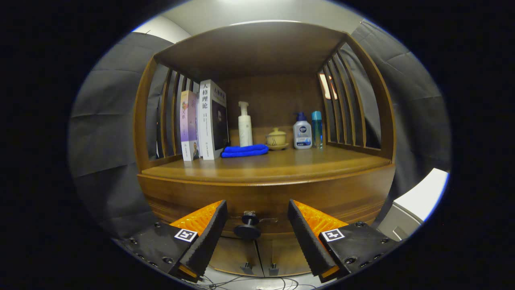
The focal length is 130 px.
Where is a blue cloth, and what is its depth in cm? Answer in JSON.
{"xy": [244, 151], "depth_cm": 36.5}
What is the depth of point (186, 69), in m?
0.32
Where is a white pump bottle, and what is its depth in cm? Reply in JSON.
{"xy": [245, 125], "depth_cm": 41.4}
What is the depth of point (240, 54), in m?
0.30
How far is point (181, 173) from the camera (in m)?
0.21
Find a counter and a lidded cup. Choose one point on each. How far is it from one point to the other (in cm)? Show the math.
Counter: at (322, 161), depth ≈ 23.7 cm
Lidded cup: at (276, 138), depth ≈ 41.6 cm
Offset across the image ≈ 9.9 cm
Depth offset = 41.6 − 23.7 = 17.9 cm
Straight-line distance = √(offset across the image² + depth offset²) = √(9.9² + 17.9²) = 20.5 cm
